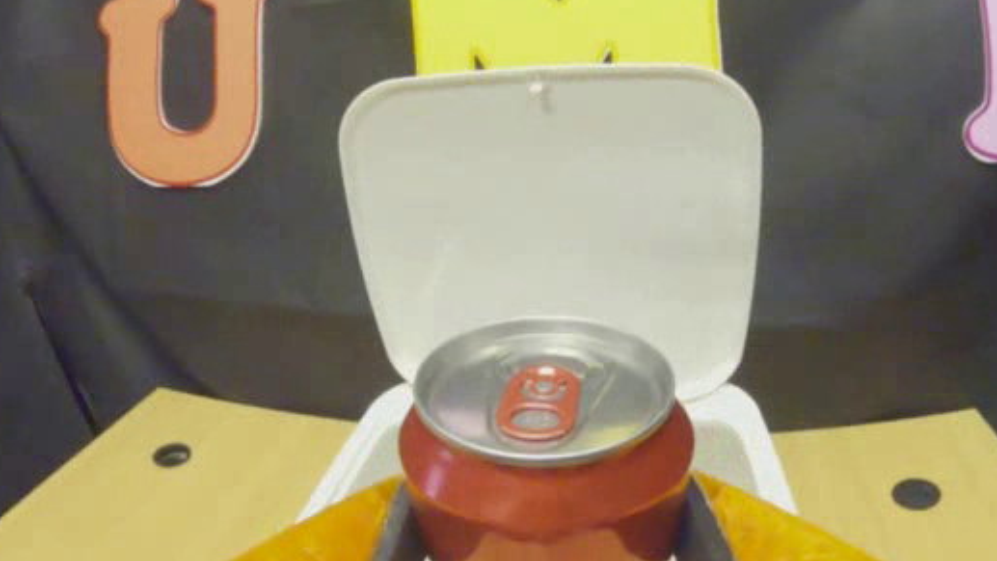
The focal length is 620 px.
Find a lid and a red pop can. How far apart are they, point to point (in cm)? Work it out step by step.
Lid: at (552, 186), depth: about 27.7 cm
Red pop can: at (544, 440), depth: about 10.6 cm
Offset across the image: about 6.1 cm
Depth offset = 27.7 - 10.6 = 17.1 cm
Distance = sqrt(offset across the image^2 + depth offset^2) = sqrt(6.1^2 + 17.1^2) = 18.2 cm
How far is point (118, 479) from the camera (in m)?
0.548
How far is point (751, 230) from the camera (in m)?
0.276
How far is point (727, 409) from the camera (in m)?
0.303
